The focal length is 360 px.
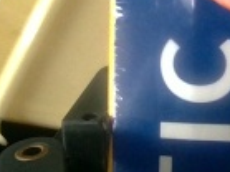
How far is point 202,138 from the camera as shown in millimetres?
70

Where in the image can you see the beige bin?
(47, 28)

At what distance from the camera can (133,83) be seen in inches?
2.87

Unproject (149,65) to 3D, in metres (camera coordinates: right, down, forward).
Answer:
(0.007, -0.004, 0.071)

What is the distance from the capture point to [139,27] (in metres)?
0.071

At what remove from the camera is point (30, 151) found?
3.13 inches

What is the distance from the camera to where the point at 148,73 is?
0.235ft

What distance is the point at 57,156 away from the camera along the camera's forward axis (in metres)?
0.075

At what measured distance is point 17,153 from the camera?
0.078 metres

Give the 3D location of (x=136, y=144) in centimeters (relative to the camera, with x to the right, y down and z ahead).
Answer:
(0.5, 1.2, 7.4)

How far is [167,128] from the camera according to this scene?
0.234 feet
